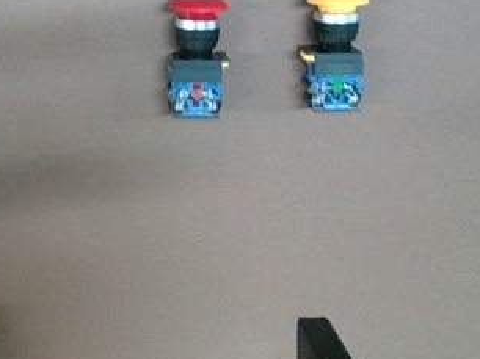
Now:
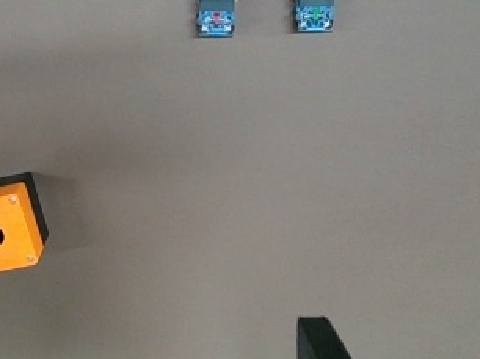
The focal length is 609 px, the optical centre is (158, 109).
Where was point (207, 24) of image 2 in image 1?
[183, 100]
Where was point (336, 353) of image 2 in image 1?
on the gripper
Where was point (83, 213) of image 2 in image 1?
[16, 350]
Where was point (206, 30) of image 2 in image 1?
[181, 109]
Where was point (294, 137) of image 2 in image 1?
[303, 246]
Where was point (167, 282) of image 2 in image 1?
out of view
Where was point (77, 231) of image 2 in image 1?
out of view
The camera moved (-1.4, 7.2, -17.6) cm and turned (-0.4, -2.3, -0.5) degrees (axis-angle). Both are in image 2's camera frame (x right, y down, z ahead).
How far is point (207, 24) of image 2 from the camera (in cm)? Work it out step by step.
Match in image 1: (183, 100)
Lens distortion: small
Without the rotation = (183, 100) rotated by (0.4, 2.3, 0.5) degrees = (208, 96)
Shift in y = 96 - 24 = 72 px
Pixels from centre = 96 - 109 = -13 px
Depth = (focal length * move down - pixels from centre * move ahead) / shift = (609 * 7.2 - (-13) * (-17.6)) / 72 = (4384.8 - 228.8) / 72 = 4156 / 72 = 57.7 cm
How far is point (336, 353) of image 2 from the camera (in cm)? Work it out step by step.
Match in image 1: it moves with the camera, so can't triangulate
Depth by eye: about 12.9 cm
